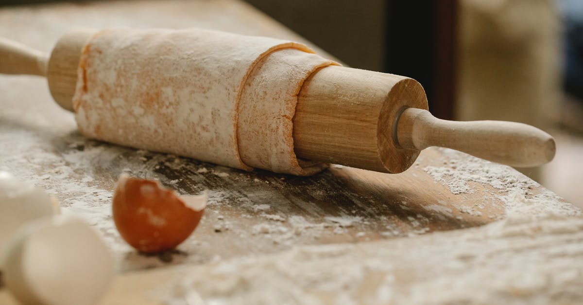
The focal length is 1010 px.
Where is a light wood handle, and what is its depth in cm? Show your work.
Position in the image: (477, 138)
Edge pixels: (397, 125), (554, 150)
Apparent size = √((554 − 397)² + (150 − 125)²) = 159 px
Physical size ≈ 9.0 cm
Depth = focal length × physical size / apparent size = 1010 × 9.0 / 159 = 57.2 cm
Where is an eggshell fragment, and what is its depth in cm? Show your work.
Position in the image: (154, 214)
Edge pixels: (112, 205), (197, 224)
Apparent size = √((197 − 112)² + (224 − 205)²) = 87 px
Physical size ≈ 4.6 cm
Depth = focal length × physical size / apparent size = 1010 × 4.6 / 87 = 53.4 cm
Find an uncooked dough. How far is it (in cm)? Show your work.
Position in the image: (195, 95)
Edge pixels: (78, 81), (293, 106)
Apparent size = √((293 − 78)² + (106 − 81)²) = 216 px
Physical size ≈ 14.3 cm
Depth = focal length × physical size / apparent size = 1010 × 14.3 / 216 = 66.9 cm
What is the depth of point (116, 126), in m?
0.706
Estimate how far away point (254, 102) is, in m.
0.639
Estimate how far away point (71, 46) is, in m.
0.738
